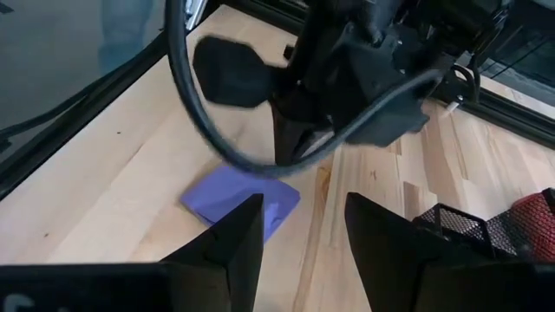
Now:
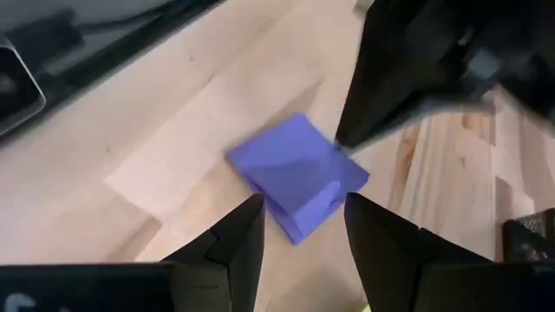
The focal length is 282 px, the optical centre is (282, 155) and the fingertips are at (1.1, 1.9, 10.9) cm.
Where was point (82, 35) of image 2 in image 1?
[7, 138]
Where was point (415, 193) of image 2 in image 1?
[335, 211]
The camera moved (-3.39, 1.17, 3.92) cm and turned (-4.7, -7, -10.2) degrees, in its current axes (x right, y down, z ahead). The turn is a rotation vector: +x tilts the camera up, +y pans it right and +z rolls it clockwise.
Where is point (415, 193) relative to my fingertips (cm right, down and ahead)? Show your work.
Same point in image 1: (335, 211)
Lens distortion: small
Without the rotation = (335, 211) rotated by (4.7, 7, 10.2) degrees = (361, 200)
Shift in x = 361 − 415 = -54 px
Pixels from centre = 361 − 282 = 79 px
Depth = (focal length × move right − pixels from centre × move ahead) ÷ shift = (282 × (-3.39) − 79 × 3.92) ÷ (-54) = (-955.98 − 309.68) ÷ (-54) = -1265.66 ÷ (-54) = 23.4 cm
Right of the camera = (x − centre x) × depth ÷ focal length = (415 − 282) × 23.4 ÷ 282 = 11.0 cm
Down from the camera = (y − centre y) × depth ÷ focal length = (193 − 155) × 23.4 ÷ 282 = 3.2 cm
From the fingertips = (right, down, depth) − fingertips = (11.0, 3.2, 23.4) − (1.1, 1.9, 10.9) = (9.9, 1.3, 12.5) cm
Is that point where the fingertips would close? no
